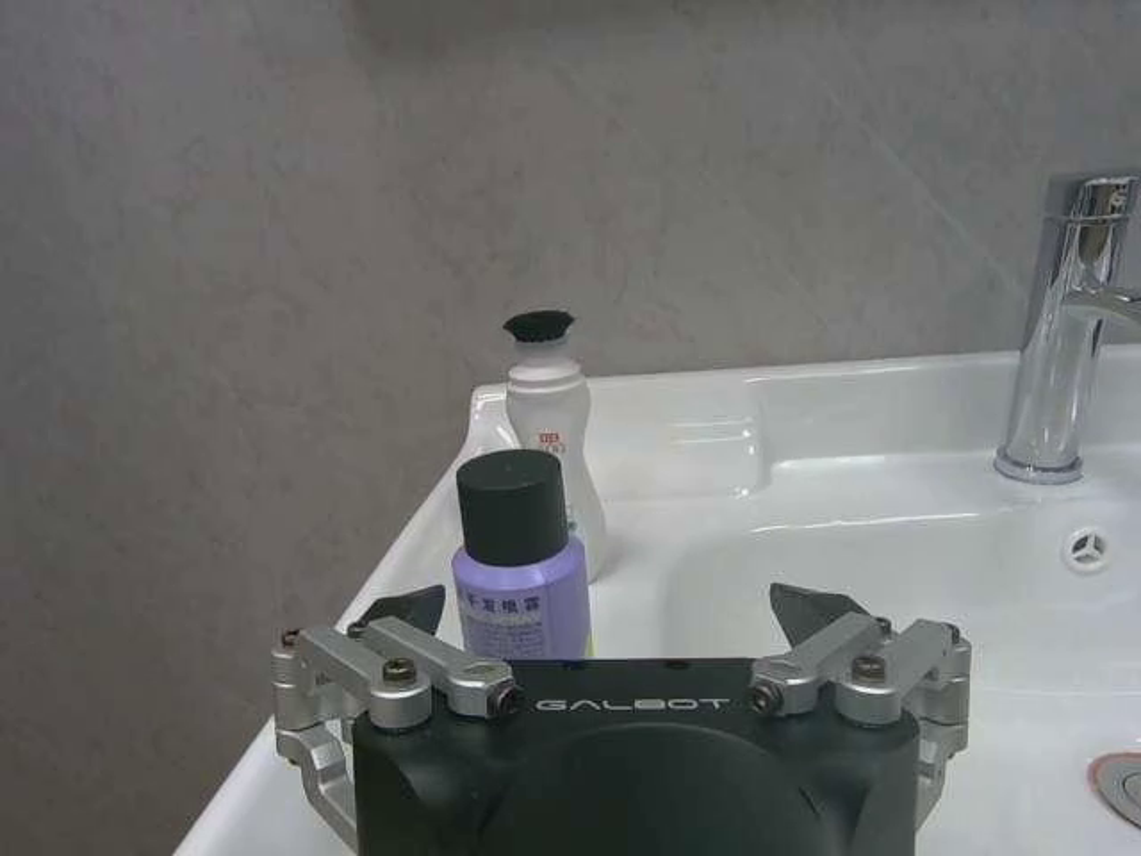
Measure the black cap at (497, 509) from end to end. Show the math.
Actual span ≈ 3.2 cm
Edge pixels: (460, 514), (564, 502)
Span in the image = √((564 − 460)² + (514 − 502)²) = 105 px
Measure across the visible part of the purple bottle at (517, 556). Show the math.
Actual span ≈ 4.1 cm
Edge pixels: (454, 562), (584, 551)
Span in the image = √((584 − 454)² + (562 − 551)²) = 130 px
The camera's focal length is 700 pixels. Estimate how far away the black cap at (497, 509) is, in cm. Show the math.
Distance = focal length × actual span / span in the image = 700 × 3.2 / 105 = 21.3 cm
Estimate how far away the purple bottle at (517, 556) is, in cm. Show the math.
Distance = focal length × actual span / span in the image = 700 × 4.1 / 130 = 22.1 cm
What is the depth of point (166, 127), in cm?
51.4
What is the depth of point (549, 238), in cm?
51.4
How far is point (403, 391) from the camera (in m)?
0.56
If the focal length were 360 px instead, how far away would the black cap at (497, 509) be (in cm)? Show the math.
Distance = focal length × actual span / span in the image = 360 × 3.2 / 105 = 11.0 cm
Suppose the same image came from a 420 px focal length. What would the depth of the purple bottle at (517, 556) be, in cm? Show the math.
Distance = focal length × actual span / span in the image = 420 × 4.1 / 130 = 13.2 cm
